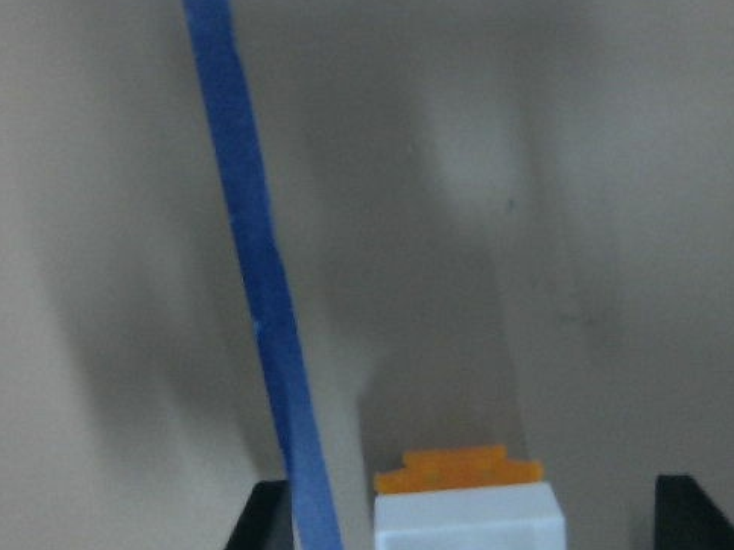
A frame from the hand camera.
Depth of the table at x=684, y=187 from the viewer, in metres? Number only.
0.151

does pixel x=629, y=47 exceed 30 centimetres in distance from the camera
no

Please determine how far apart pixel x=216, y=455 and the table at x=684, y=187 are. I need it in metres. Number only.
0.123

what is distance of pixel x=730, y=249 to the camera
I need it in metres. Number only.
0.153

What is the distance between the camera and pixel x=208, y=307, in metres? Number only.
0.161

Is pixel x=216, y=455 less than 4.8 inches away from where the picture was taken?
no

